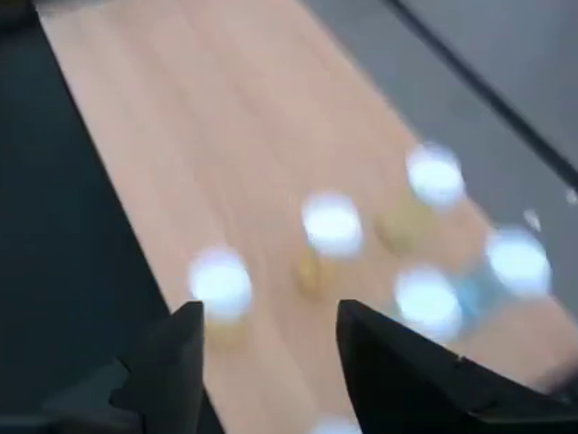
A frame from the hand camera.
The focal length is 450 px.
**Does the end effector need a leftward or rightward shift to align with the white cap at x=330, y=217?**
right

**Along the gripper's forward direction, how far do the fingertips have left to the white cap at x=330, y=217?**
9.8 centimeters

